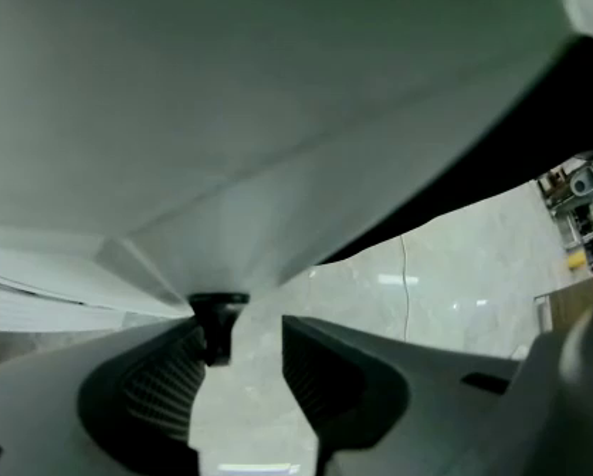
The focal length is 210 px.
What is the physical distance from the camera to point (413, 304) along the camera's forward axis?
860mm

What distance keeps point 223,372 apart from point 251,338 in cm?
12.7

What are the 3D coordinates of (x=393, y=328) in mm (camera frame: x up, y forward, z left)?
(-343, 789, -373)

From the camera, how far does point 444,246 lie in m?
1.05

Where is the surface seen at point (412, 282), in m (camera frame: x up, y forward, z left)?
(-0.190, 0.895, -0.492)

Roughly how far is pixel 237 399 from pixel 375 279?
62.2 centimetres

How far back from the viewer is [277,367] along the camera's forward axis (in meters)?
0.60

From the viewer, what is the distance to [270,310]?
2.134 ft

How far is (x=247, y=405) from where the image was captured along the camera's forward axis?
1.736 ft

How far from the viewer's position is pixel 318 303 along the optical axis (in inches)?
28.21

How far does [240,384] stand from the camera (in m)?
0.54

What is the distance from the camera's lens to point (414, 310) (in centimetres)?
85.4

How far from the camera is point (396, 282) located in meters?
0.86

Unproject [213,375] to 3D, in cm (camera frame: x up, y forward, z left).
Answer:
(-39.3, 52.3, 21.2)

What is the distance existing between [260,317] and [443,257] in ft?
3.05
